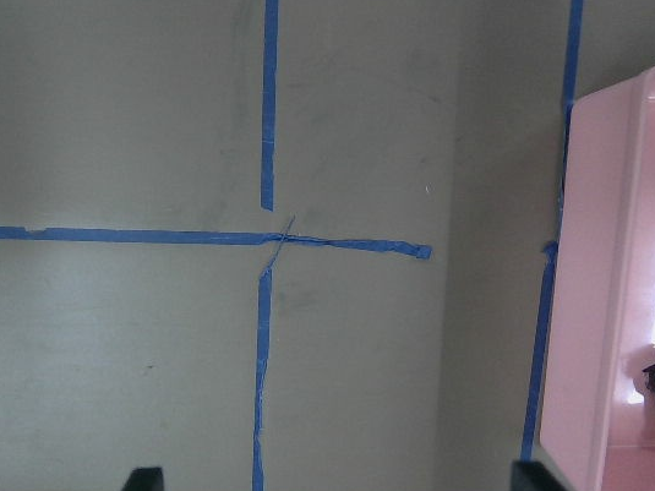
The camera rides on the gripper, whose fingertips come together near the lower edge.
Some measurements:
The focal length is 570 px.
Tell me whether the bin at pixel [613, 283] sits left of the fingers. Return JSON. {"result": false}
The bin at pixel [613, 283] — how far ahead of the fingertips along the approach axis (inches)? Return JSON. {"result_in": 9.1}
